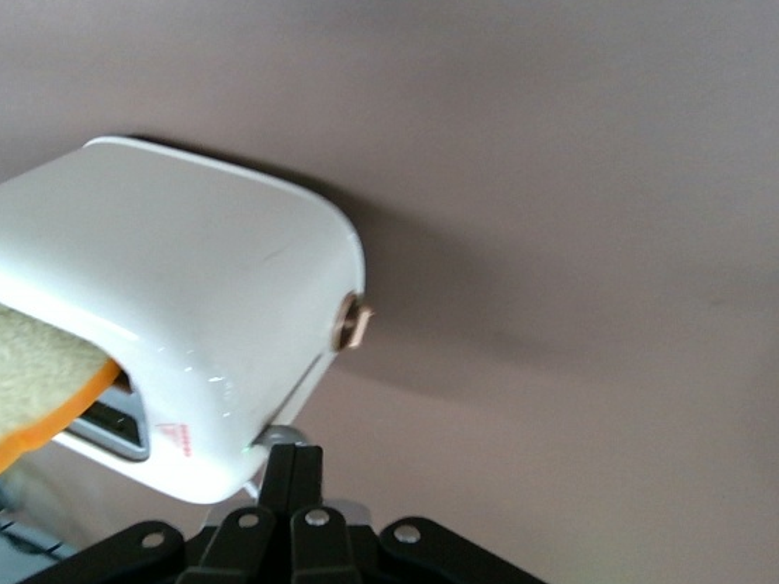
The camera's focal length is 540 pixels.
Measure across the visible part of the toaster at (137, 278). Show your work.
Real span ≈ 21.7 cm
Opposite edges: (11, 179), (301, 407)
Span in pixels = √((301 - 11)² + (407 - 179)²) = 369 px
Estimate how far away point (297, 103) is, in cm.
32.3
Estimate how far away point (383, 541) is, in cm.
10.5
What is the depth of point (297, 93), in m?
0.319
